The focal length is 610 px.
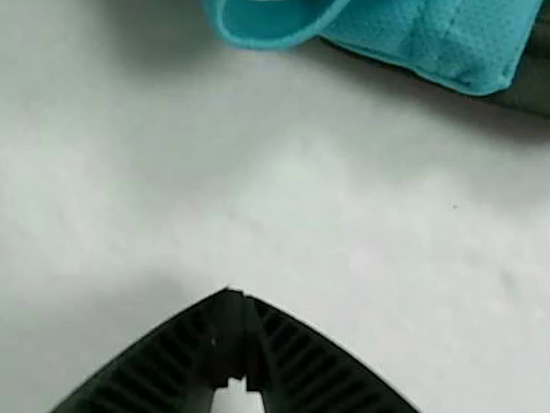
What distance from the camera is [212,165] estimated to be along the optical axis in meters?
0.177

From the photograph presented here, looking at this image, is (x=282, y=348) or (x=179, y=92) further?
(x=179, y=92)

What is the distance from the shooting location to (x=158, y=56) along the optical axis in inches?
7.15

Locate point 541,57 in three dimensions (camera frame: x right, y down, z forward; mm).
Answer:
(74, -42, 172)

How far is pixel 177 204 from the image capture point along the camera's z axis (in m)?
0.175

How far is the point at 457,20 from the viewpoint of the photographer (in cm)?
16.2

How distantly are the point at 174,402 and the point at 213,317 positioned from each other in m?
0.026

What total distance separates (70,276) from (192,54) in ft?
0.240

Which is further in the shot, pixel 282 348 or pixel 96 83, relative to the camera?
pixel 96 83

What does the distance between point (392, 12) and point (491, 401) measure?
0.112 m

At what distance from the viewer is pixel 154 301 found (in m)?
0.170

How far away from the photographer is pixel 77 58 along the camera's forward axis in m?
0.181

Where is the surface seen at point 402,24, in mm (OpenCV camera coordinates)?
(35, -50, 168)

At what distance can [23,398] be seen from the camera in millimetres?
165

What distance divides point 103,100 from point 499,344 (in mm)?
135

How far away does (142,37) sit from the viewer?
0.182 metres
